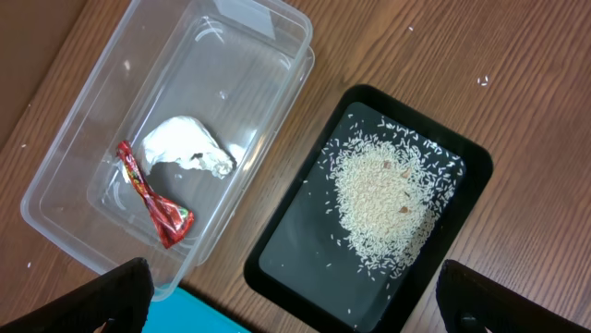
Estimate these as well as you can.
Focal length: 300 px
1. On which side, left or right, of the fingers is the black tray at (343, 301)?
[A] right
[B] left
A
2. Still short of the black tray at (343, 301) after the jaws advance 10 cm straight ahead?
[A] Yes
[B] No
A
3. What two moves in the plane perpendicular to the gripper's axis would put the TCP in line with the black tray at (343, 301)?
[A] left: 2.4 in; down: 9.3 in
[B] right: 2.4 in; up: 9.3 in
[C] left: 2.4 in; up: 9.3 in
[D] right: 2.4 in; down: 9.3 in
D
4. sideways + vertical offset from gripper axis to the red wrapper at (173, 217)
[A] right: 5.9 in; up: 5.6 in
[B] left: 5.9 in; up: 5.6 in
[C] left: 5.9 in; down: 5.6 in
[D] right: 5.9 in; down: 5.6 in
C
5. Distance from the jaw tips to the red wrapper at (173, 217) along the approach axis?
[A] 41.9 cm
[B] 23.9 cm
B
